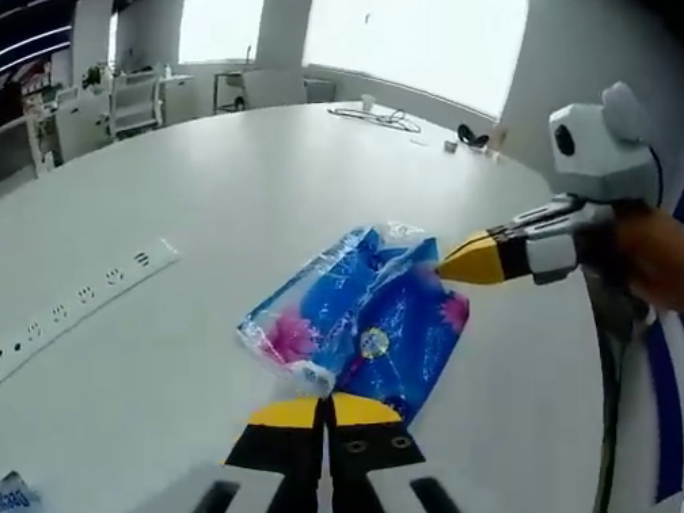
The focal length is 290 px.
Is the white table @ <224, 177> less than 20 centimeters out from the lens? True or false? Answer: false
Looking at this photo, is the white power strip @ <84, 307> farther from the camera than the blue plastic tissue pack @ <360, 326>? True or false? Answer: true
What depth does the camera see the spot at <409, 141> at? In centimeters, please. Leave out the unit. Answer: 91.9
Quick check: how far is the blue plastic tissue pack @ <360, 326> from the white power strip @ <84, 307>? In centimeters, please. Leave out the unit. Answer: 28.3
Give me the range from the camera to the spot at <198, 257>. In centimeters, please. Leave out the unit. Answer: 30.0
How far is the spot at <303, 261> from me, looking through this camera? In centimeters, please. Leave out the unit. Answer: 32.9
